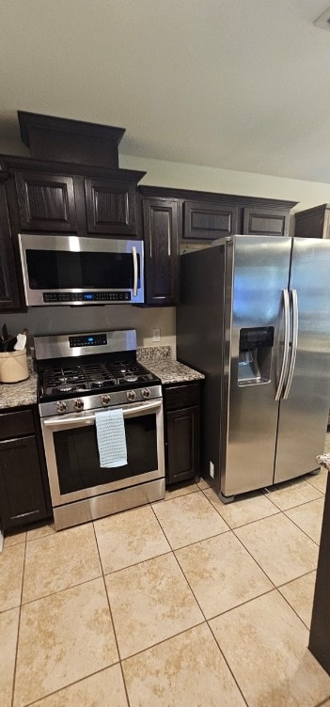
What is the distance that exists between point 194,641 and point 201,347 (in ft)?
5.26

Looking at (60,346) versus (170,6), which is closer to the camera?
(170,6)

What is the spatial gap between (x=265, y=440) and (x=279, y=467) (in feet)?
1.01

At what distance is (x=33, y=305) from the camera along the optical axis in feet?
6.08

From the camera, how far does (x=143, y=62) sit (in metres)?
1.43

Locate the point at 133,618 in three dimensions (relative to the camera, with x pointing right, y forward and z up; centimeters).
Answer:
(-15, 143, -128)

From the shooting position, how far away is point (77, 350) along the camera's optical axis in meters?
2.30

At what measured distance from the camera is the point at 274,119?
1.95m

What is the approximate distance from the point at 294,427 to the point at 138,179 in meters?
2.05

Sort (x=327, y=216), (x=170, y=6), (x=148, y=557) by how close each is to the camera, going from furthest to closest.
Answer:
(x=327, y=216) → (x=148, y=557) → (x=170, y=6)

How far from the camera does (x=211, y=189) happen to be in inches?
106

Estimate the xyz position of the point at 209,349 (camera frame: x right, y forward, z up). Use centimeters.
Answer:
(31, 209, 3)

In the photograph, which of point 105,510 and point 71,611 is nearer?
point 71,611

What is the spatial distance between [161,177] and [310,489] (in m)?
2.81

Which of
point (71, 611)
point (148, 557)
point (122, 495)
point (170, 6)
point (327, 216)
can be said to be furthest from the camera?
point (327, 216)

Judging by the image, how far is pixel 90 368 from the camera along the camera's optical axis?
2.28 m

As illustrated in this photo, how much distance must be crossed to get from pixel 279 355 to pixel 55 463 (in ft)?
5.22

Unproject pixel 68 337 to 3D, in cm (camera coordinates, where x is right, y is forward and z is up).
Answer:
(-73, 225, 12)

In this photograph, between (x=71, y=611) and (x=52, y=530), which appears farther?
(x=52, y=530)

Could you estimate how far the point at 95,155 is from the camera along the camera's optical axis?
1939 millimetres

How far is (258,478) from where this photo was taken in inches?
86.4

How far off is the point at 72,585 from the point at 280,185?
3.62 meters

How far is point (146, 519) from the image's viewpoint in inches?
80.4
